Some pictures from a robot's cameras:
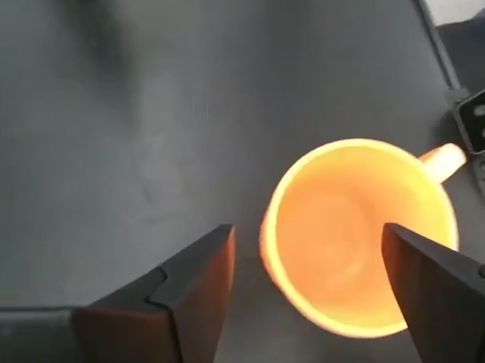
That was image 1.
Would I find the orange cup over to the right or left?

Right.

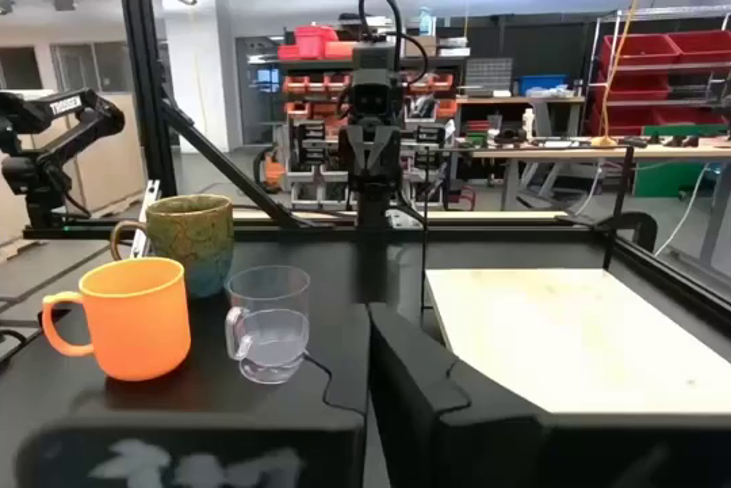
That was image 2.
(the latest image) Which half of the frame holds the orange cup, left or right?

Left.

